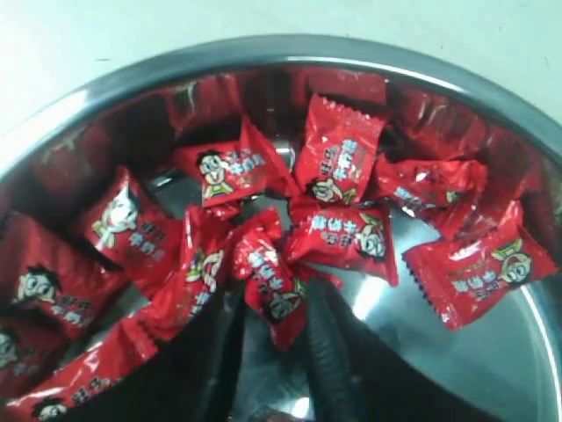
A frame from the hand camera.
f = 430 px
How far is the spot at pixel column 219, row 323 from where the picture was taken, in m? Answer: 0.089 m
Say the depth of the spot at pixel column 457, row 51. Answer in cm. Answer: 16.4 cm
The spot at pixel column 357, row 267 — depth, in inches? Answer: 5.5 in
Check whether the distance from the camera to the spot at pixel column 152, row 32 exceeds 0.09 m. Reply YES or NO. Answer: YES
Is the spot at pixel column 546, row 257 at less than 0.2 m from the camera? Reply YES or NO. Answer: YES
